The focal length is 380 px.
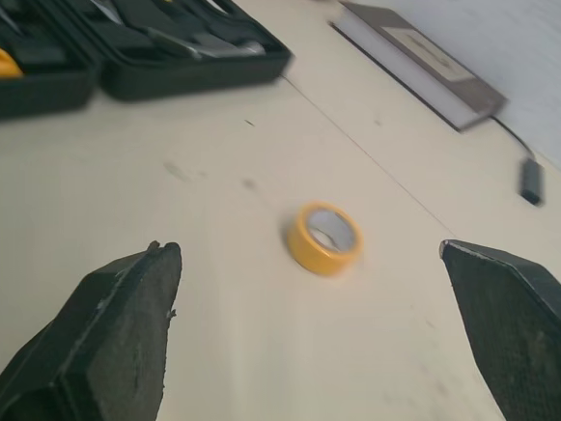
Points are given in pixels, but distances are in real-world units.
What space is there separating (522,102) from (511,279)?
653 millimetres

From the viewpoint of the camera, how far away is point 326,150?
0.335 m

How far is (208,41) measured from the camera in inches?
13.04

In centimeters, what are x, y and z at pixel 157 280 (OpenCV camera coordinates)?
(-2.7, 1.5, 8.3)

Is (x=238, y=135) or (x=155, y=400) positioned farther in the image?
(x=238, y=135)

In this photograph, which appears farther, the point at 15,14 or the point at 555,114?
the point at 555,114

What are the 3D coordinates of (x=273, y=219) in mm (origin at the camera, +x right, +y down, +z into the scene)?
(-4, 6, 249)

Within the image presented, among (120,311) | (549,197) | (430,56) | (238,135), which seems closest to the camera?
(120,311)

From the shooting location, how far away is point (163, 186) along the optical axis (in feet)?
0.750

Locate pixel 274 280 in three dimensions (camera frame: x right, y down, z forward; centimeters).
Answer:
(-0.3, 4.0, 21.7)

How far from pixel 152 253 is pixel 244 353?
0.109m

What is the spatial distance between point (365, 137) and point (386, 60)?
0.232 m

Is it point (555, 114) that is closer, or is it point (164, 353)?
point (164, 353)

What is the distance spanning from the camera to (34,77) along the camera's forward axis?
0.207 meters

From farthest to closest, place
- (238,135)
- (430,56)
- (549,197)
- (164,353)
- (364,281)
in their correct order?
1. (430,56)
2. (549,197)
3. (238,135)
4. (364,281)
5. (164,353)

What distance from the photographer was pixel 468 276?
3.41 inches

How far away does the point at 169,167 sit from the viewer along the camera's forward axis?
24.1cm

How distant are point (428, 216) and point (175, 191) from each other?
0.710 feet

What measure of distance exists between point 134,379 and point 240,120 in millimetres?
268

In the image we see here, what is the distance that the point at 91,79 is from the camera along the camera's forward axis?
0.751 ft

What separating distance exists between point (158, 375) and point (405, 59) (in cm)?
55.2

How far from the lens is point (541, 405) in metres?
0.063

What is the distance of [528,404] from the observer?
6.6 cm
